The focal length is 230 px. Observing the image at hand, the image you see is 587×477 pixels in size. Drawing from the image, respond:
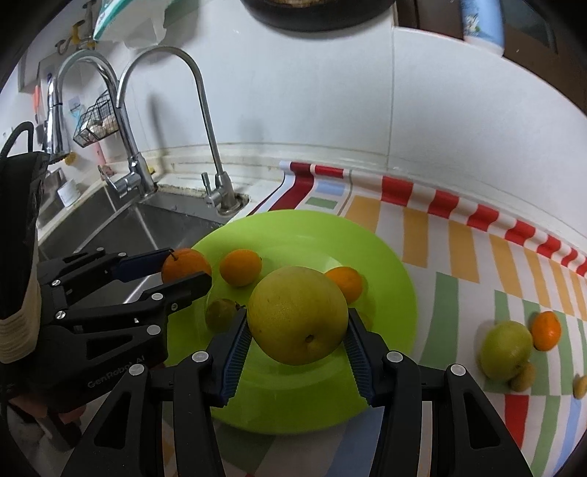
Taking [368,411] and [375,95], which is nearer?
[368,411]

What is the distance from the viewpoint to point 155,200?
40.9cm

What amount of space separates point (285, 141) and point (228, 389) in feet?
1.12

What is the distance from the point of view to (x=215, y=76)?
0.28 m

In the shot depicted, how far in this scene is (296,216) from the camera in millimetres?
250

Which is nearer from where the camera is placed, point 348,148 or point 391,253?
point 391,253

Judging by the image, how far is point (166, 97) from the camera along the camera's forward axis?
0.34m

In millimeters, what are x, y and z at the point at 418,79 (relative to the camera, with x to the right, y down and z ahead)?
(144, -206, 180)

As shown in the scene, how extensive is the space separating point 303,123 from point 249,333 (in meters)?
0.30

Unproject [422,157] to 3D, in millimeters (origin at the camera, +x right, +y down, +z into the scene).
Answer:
(167, -126, 248)

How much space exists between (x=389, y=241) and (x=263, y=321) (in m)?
0.19

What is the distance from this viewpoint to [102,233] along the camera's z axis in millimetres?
356

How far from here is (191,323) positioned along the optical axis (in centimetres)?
16.5

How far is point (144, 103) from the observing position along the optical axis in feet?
1.21

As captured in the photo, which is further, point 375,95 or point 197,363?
point 375,95

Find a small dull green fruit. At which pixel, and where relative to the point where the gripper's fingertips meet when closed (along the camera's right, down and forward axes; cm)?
(220, 314), offset (-5.6, 0.8, 2.4)

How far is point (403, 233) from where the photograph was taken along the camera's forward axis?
0.25m

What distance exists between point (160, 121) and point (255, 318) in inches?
21.42

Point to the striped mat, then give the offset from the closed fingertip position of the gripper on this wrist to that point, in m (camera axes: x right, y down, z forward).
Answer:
(459, 250), offset (0.192, -0.040, 0.090)

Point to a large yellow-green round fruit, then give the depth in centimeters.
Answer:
[297,316], 8.8 centimeters
